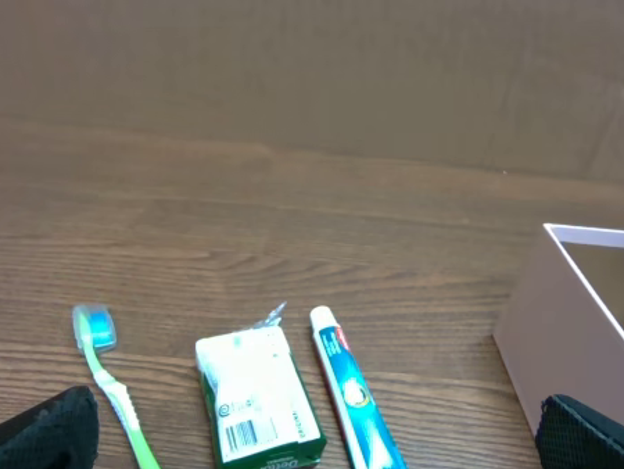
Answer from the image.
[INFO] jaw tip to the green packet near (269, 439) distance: 5.9 in
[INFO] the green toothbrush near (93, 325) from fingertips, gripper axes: 6.0 in to the left, 4.1 in down, 7.0 in forward
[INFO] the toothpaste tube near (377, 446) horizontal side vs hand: Right
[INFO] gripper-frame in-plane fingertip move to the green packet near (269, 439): 1.0 in to the left, 4.5 in down
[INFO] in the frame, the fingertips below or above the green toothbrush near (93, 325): Below
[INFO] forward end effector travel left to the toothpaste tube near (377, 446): 4.1 in
